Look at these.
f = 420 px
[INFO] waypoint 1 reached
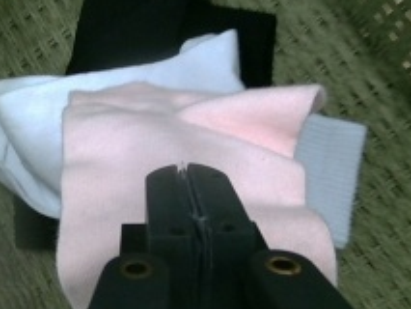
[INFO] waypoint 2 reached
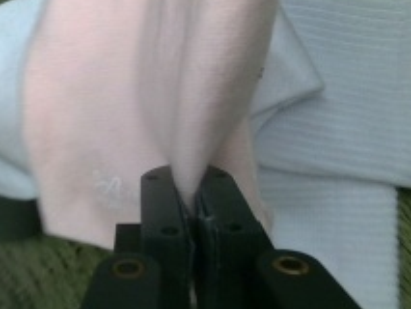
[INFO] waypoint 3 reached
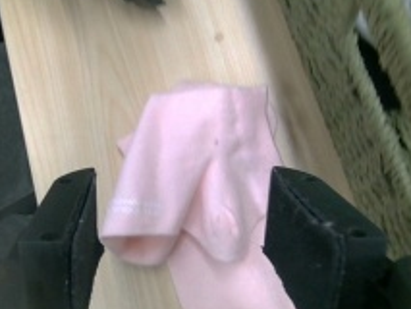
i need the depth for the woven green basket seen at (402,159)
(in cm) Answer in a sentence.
The depth is 17.9 centimetres.
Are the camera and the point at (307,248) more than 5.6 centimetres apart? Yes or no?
Yes.
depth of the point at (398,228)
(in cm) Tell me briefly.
Approximately 19.5 centimetres.
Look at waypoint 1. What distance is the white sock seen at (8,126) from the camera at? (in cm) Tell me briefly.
About 20.8 centimetres.
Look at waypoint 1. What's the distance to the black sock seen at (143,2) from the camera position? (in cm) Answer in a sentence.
It's about 24.8 centimetres away.
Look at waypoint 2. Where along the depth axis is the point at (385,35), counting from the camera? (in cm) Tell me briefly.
Approximately 16.1 centimetres.
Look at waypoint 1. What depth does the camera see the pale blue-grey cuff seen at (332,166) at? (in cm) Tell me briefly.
Depth: 24.0 centimetres.
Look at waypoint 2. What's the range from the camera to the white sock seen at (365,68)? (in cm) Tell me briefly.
Approximately 15.9 centimetres.
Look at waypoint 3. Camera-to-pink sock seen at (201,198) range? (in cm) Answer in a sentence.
That's 26.3 centimetres.
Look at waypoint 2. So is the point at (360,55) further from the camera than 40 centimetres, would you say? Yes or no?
No.
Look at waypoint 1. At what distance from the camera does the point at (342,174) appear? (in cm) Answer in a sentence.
The point at (342,174) sits about 23.8 centimetres away.
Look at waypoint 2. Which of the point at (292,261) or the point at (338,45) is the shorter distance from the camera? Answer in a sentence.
The point at (292,261) is nearer the lens.
